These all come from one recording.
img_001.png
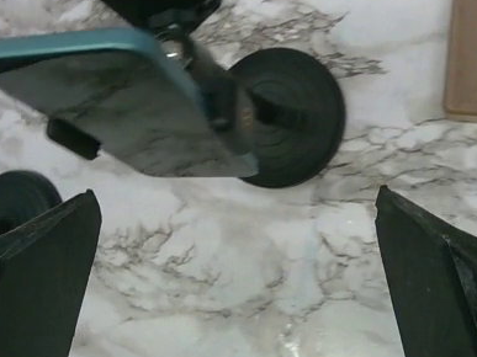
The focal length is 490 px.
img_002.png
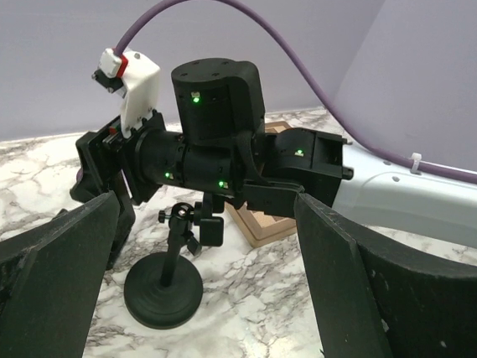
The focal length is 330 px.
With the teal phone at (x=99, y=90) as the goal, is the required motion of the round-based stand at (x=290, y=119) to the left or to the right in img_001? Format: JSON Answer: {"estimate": "left"}
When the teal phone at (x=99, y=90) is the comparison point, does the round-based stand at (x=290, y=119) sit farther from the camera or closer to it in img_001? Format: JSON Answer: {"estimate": "farther"}
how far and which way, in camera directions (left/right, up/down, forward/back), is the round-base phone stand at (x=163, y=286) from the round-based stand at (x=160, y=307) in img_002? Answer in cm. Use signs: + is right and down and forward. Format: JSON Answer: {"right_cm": 0.1, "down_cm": -2.0, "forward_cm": 1.9}
